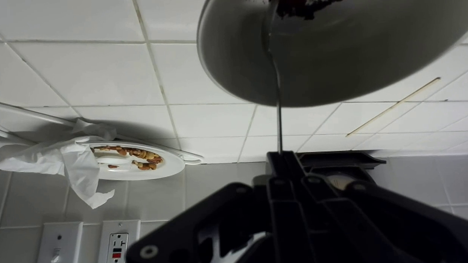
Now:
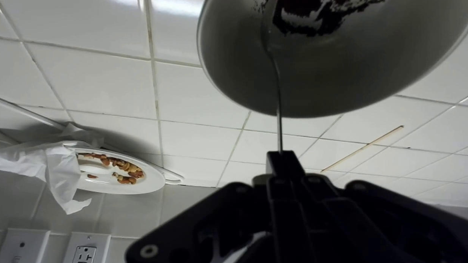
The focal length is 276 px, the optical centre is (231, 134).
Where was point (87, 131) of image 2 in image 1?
[97, 124]
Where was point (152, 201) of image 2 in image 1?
[176, 183]
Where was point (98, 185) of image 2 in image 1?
[121, 174]
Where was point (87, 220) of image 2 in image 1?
[116, 208]
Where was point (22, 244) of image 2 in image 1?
[59, 237]
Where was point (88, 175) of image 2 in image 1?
[109, 166]
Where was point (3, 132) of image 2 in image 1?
[17, 134]
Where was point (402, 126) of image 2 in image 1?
[438, 78]
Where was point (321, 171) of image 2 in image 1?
[347, 135]
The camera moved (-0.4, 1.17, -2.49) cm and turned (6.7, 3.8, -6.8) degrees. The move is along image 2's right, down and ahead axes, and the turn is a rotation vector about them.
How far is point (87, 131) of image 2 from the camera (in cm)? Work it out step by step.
Same point in image 1: (97, 124)
Lens distortion: small
Corrected for the turn = (97, 124) rotated by (-6.7, -3.8, 6.8) degrees = (74, 139)
Shift in x = 74 - 87 = -13 px
Pixels from centre = 74 - 231 = -157 px
Depth = (focal length * move right - pixels from centre * move ahead) / shift = (276 * (-0.4) - (-157) * (-2.49)) / (-13) = (-110.4 - 390.93) / (-13) = -501.33 / (-13) = 38.6 cm
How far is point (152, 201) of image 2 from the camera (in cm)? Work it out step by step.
Same point in image 1: (176, 183)
Lens distortion: small
Corrected for the turn = (176, 183) rotated by (-6.7, -3.8, 6.8) degrees = (147, 210)
Shift in y = 210 - 201 = 9 px, too small to triangulate
Depth ~ 57.8 cm
